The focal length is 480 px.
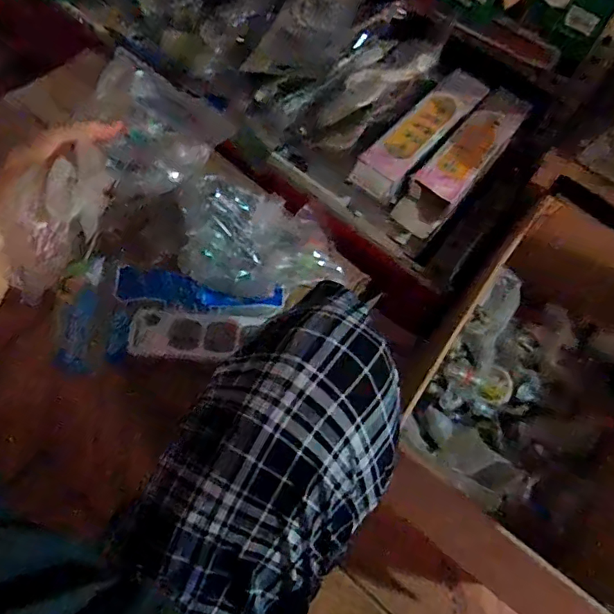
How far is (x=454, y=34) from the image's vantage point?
0.63 metres

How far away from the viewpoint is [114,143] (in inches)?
18.22

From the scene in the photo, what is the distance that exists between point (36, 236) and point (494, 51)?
59.1 centimetres

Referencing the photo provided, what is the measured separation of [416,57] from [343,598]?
0.73 m

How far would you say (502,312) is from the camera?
713 millimetres

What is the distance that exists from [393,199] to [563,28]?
0.29 meters

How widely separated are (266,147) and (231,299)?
0.686ft

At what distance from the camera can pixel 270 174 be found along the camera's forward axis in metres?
0.63

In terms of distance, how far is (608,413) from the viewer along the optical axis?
0.71 m

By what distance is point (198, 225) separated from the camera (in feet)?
1.70

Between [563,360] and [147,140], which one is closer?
[147,140]

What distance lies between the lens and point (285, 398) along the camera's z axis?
333 mm

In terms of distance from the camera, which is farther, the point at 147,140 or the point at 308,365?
the point at 147,140

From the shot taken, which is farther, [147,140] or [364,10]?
[364,10]

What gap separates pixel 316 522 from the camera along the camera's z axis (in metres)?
0.35

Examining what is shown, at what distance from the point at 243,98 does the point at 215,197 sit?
16.6cm

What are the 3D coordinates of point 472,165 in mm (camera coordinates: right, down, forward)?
(205, -176, 599)

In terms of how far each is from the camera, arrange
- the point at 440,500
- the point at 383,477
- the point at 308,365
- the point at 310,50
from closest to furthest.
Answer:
the point at 308,365
the point at 383,477
the point at 310,50
the point at 440,500

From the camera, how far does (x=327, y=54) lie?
1.942 ft

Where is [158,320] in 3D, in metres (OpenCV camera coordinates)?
(-0.166, 0.015, 0.539)

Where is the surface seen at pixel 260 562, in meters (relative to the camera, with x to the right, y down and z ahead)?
(-0.034, 0.187, 0.352)

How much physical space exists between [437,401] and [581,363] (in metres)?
0.25

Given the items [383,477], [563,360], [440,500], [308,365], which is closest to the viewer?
[308,365]
